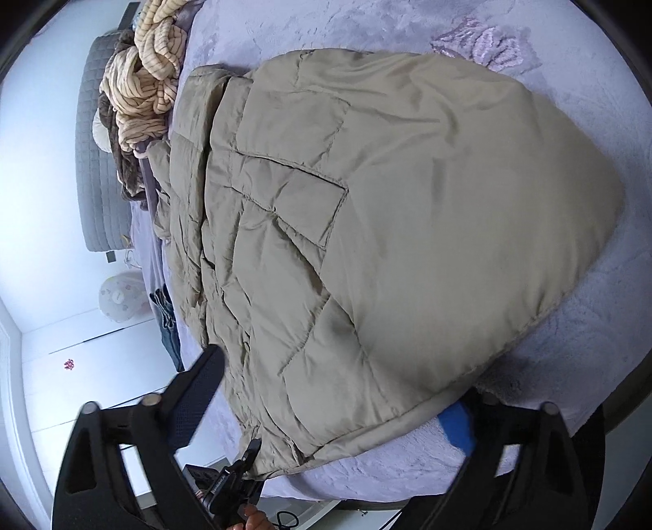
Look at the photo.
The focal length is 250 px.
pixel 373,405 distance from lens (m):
0.108
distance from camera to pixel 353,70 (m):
0.091
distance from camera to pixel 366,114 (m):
0.093
